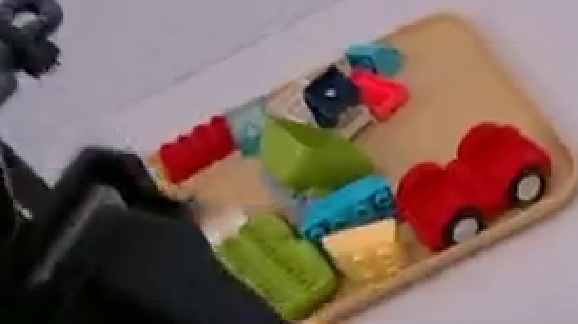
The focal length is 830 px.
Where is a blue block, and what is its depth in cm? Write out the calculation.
Position in the image: (345, 207)
Edge pixels: (298, 220), (391, 194)
Size in the image = sqrt((391 - 298)^2 + (220 - 194)^2) = 97 px
True size: about 6.3 cm
Depth = focal length * true size / size in the image = 830 * 6.3 / 97 = 53.9 cm
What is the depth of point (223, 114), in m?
0.689
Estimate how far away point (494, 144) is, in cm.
52.6
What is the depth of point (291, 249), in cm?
52.8
